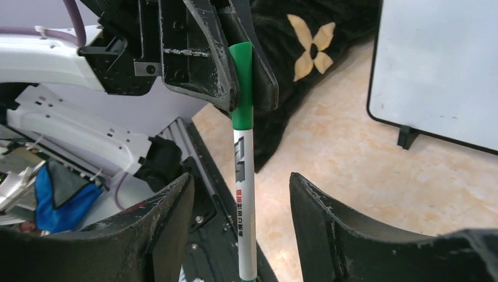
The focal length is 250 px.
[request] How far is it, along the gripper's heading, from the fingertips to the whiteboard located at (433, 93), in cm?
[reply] 17.5
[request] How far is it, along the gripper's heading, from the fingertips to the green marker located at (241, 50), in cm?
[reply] 2.9
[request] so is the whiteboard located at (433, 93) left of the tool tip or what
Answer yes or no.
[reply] no
